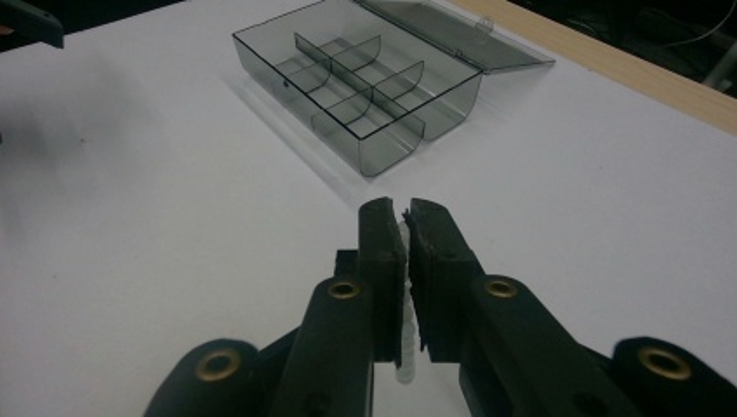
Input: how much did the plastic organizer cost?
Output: can't tell from the photo
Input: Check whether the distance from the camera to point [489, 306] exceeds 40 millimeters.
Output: yes
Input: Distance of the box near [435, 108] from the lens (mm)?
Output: It's roughly 274 millimeters from the lens.
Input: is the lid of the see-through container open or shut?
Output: the lid is open.
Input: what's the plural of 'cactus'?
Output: cacti or cactuses
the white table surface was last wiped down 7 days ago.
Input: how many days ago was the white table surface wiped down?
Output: 7 days ago
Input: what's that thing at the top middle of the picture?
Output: it's a clear plastic box with dividers inside.
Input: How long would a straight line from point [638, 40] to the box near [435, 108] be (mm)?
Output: They're about 1704 millimeters apart.
